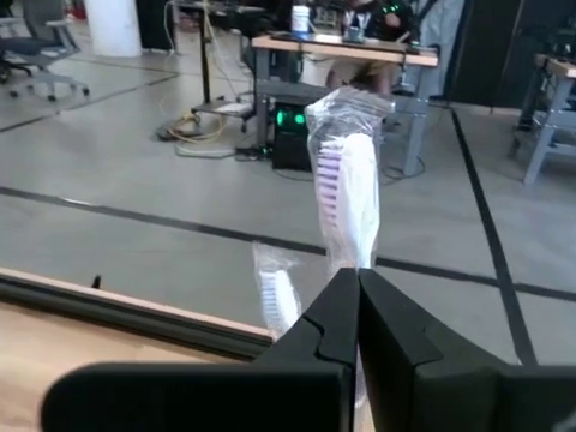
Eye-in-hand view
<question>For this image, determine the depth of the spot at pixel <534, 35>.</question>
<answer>Somewhere near 4.01 m.</answer>
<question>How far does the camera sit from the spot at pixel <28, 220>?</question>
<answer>Approximately 2.21 m.</answer>
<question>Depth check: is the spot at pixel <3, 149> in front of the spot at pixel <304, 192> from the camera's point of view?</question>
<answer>No</answer>
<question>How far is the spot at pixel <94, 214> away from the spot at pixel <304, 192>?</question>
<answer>Roughly 1.25 m.</answer>
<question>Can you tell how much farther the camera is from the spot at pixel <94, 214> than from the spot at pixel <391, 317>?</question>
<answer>Depth difference is 2.22 m.</answer>
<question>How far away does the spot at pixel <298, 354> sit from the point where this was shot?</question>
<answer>Roughly 0.06 m from the viewpoint.</answer>
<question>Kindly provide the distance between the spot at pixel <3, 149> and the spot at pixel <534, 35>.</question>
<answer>I get 5.08 m.</answer>
